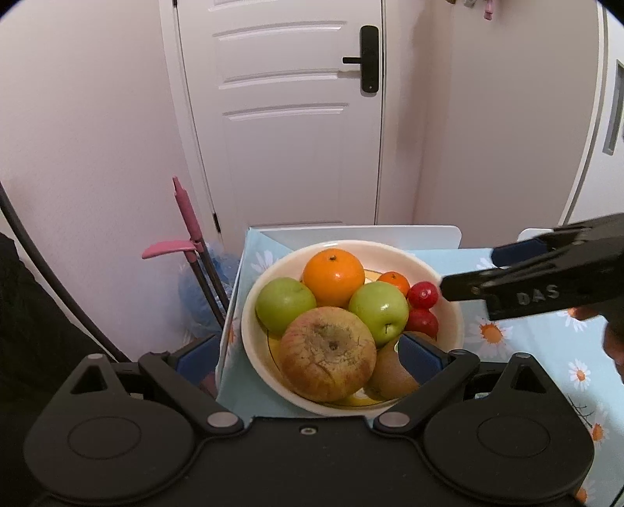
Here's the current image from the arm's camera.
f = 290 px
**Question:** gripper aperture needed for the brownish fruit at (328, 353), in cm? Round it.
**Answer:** Somewhere near 7 centimetres.

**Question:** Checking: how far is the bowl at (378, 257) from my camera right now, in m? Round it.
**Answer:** Approximately 0.32 metres.

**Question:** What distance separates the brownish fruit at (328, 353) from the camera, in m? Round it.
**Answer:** The brownish fruit at (328, 353) sits about 0.19 metres away.

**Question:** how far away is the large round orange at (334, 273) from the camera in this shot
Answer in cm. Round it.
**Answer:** Roughly 27 centimetres.

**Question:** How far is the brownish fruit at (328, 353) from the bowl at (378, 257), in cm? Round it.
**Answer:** Around 16 centimetres.

